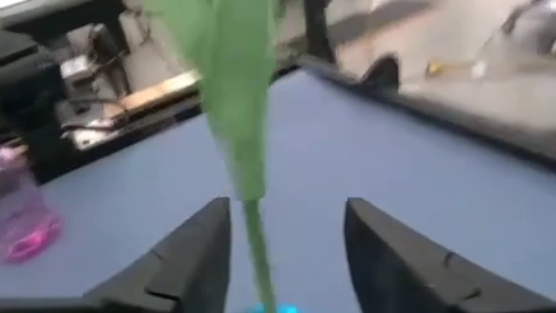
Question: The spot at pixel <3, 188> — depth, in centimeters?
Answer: Maybe 34.4 cm.

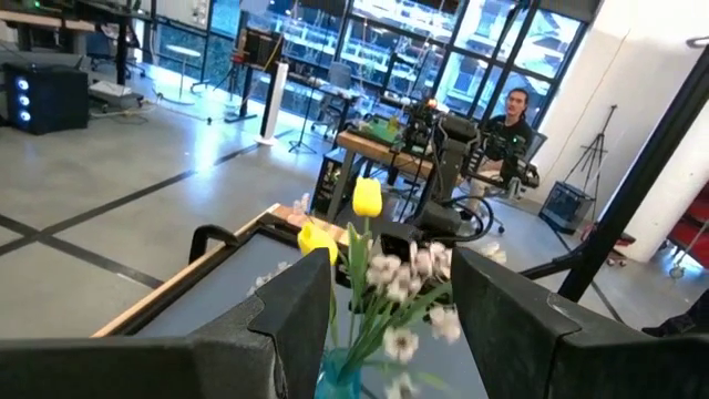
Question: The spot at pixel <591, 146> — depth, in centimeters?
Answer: Maybe 449.0 cm.

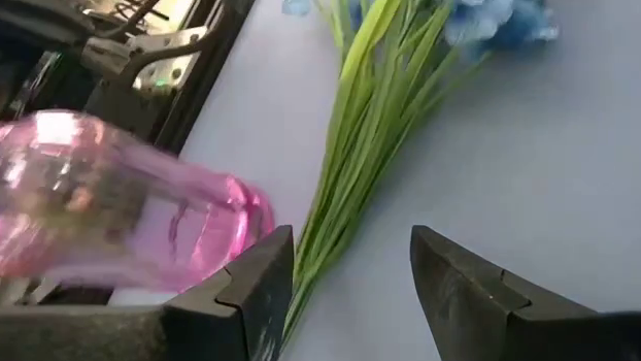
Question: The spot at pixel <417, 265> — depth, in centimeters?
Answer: Maybe 9.5 cm.

